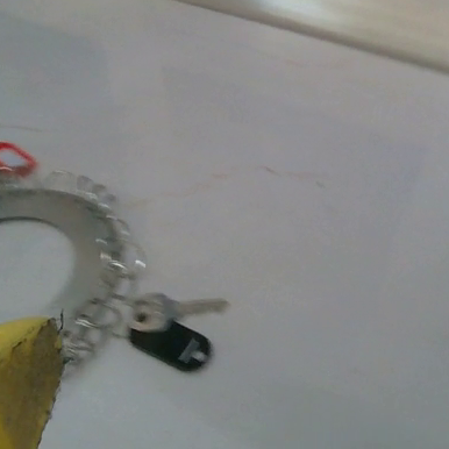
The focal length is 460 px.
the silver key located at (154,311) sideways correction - left by 7 cm
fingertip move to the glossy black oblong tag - left by 5 cm, down by 11 cm and forward by 10 cm
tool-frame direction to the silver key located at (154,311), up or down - down
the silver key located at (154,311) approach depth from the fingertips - 13 cm
